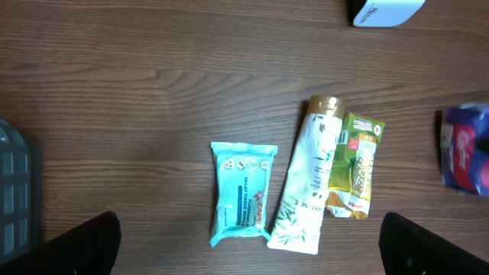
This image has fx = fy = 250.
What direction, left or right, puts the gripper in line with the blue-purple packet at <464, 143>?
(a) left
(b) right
b
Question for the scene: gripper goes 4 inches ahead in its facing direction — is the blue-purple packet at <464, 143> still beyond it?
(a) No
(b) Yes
b
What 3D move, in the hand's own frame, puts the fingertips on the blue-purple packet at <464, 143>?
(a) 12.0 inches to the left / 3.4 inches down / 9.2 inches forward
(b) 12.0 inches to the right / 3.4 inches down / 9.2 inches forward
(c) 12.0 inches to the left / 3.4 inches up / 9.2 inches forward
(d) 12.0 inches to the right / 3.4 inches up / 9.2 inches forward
b
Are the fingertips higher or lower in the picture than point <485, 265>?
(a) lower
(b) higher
b
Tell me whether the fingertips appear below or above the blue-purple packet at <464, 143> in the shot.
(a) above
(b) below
b
